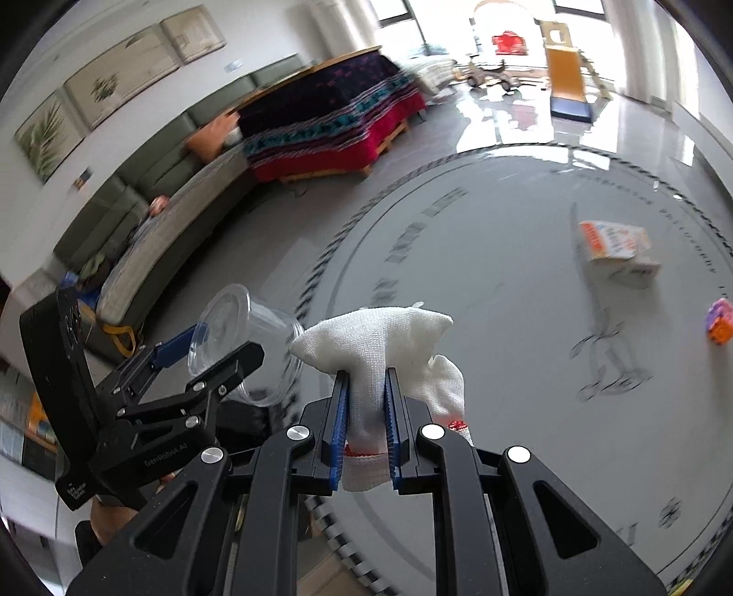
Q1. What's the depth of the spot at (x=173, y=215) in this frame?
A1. 1237 mm

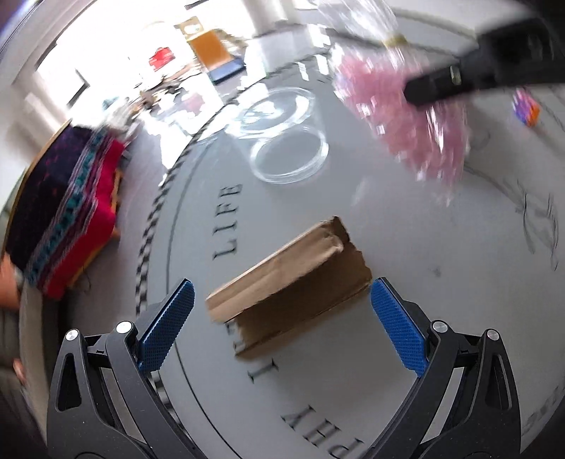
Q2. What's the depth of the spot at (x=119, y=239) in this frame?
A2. 945 mm

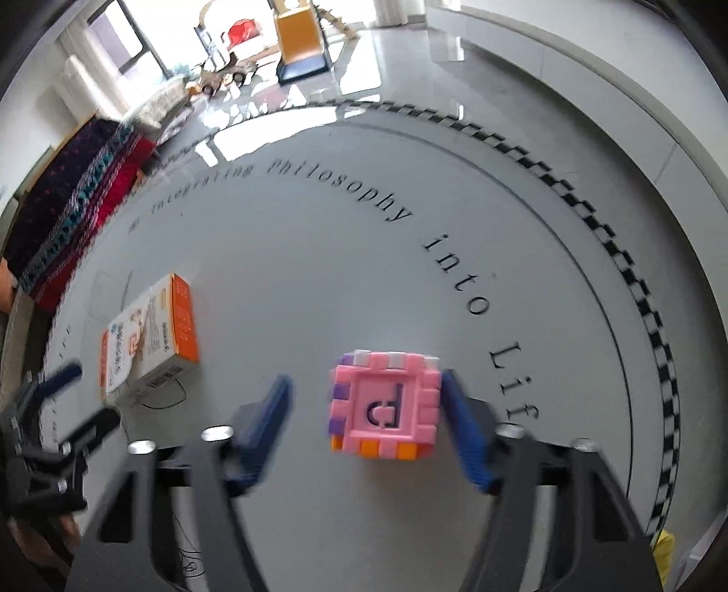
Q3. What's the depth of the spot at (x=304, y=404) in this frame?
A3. 131 mm

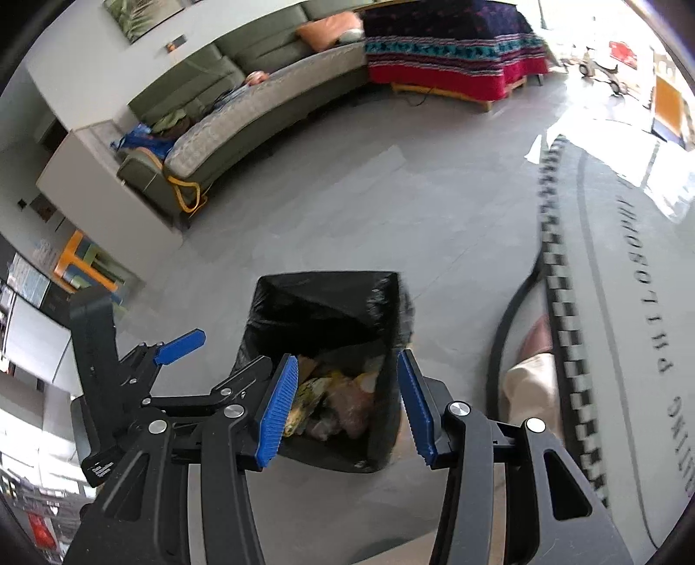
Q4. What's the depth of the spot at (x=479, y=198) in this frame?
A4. 755 mm

